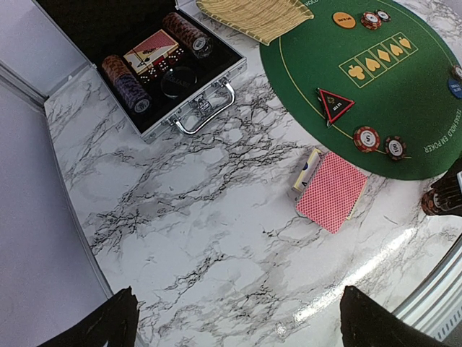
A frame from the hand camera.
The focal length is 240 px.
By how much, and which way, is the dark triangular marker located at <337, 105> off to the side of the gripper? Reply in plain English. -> I'd say 156mm right.
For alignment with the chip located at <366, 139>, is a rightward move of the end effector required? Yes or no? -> yes
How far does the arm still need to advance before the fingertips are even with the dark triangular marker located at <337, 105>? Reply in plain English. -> Approximately 299mm.
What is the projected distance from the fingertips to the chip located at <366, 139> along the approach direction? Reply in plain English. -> Roughly 262mm ahead of the tips.
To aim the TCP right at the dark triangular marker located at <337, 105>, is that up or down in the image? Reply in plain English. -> It's up.
